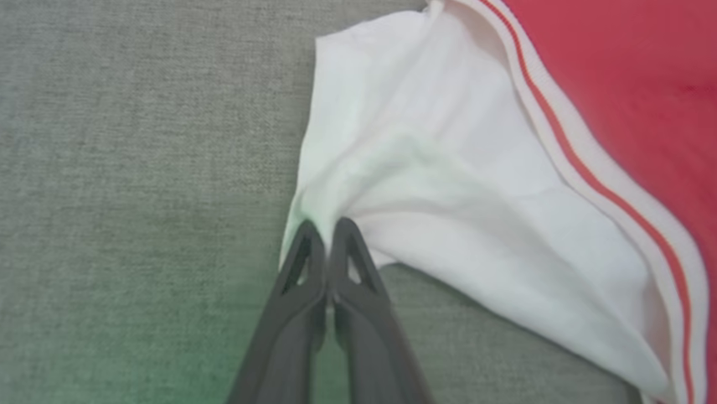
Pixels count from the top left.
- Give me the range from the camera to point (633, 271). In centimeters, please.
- 11.9 cm
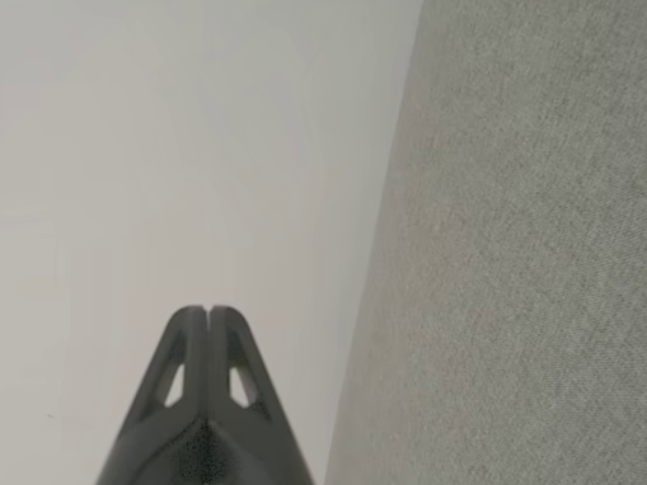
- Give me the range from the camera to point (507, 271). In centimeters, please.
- 25.8 cm
